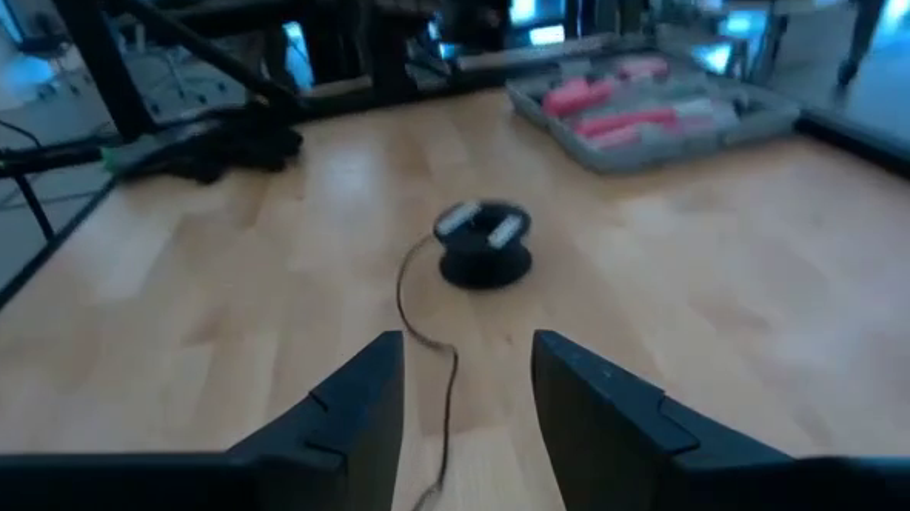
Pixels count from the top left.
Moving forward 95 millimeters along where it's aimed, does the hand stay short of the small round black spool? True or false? true
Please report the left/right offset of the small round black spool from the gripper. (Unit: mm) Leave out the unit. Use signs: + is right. 31
